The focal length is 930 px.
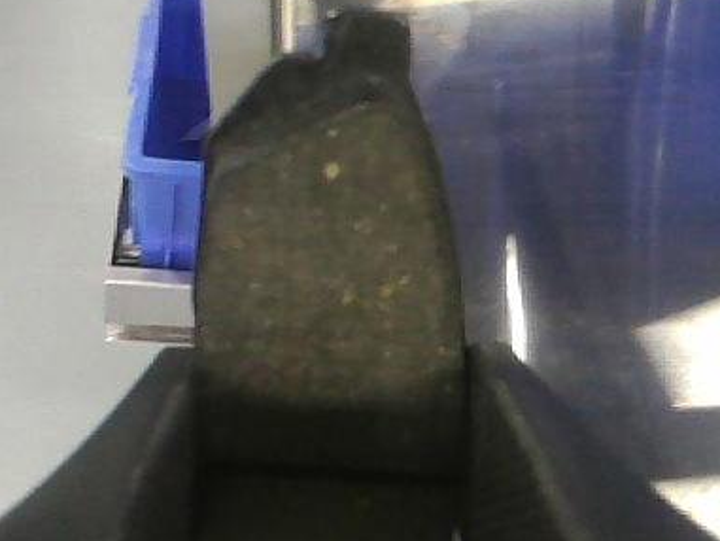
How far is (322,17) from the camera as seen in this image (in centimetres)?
55.8

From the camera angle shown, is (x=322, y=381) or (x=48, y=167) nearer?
(x=322, y=381)

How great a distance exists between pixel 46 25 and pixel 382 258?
183.1 centimetres

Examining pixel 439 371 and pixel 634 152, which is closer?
pixel 439 371

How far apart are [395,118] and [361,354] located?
2.8 centimetres

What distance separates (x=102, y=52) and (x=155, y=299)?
91.1cm

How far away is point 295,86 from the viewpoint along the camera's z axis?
11.4cm

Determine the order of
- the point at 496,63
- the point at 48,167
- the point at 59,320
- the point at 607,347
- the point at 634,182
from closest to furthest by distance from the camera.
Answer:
the point at 607,347 < the point at 634,182 < the point at 496,63 < the point at 59,320 < the point at 48,167

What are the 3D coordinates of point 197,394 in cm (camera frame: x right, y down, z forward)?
(-1.9, 1.4, 11.0)

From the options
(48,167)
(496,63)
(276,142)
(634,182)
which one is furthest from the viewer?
(48,167)

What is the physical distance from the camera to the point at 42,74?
1675mm

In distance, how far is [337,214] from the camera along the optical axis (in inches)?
4.36

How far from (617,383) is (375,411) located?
29.4 cm

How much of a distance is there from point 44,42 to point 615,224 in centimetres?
153.8

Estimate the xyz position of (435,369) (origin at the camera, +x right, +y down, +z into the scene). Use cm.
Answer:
(0.9, 1.2, 11.3)

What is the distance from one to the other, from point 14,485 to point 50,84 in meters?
0.782

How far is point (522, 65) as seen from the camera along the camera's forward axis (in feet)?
1.701

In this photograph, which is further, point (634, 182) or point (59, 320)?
point (59, 320)

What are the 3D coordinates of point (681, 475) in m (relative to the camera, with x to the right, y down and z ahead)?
(0.120, 0.076, 0.362)

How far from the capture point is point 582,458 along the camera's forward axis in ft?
0.303

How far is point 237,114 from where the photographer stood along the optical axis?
116 millimetres

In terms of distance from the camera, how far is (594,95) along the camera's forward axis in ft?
1.648

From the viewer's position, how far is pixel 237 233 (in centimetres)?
11.2
